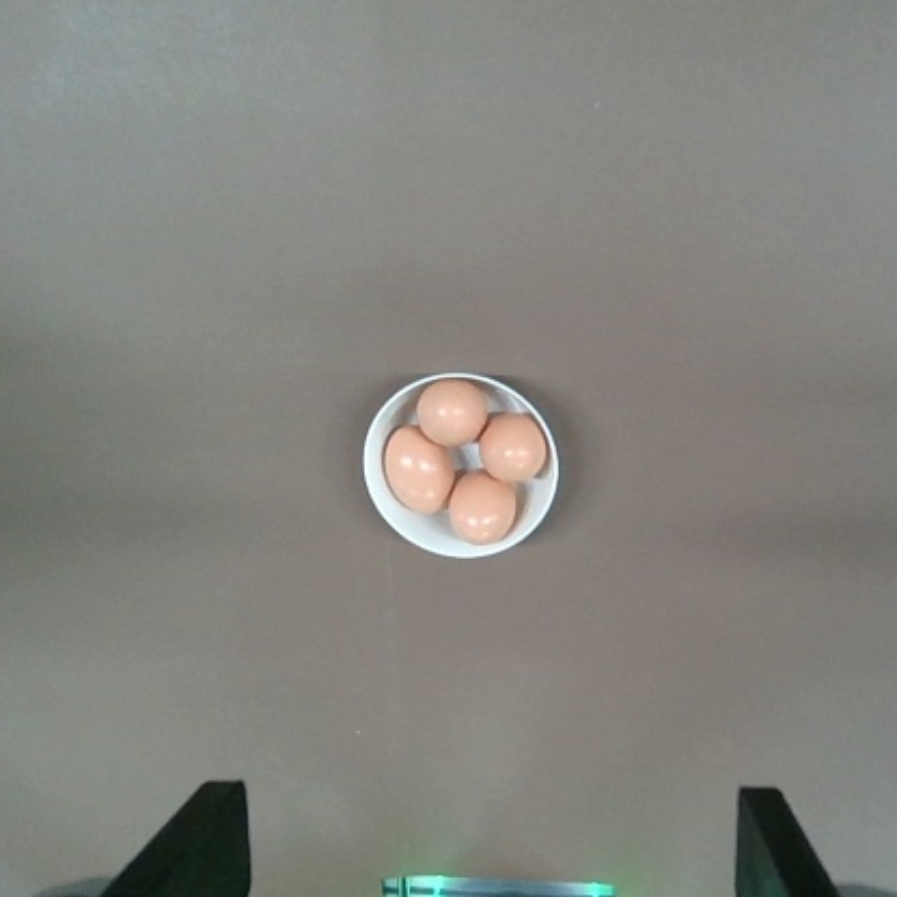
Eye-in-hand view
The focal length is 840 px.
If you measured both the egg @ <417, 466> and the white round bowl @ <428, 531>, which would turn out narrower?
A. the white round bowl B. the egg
B
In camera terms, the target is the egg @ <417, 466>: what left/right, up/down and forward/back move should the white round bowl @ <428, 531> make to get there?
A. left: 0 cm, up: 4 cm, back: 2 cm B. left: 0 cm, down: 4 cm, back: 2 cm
A
